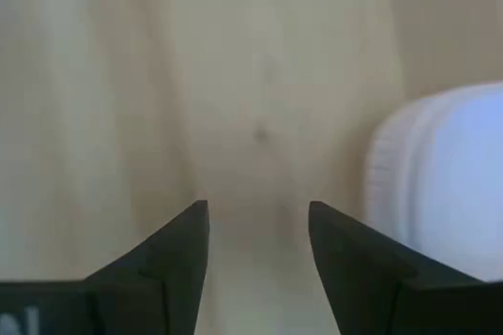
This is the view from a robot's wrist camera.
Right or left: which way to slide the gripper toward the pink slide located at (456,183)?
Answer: right
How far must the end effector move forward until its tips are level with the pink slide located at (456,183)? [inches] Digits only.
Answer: 0.5
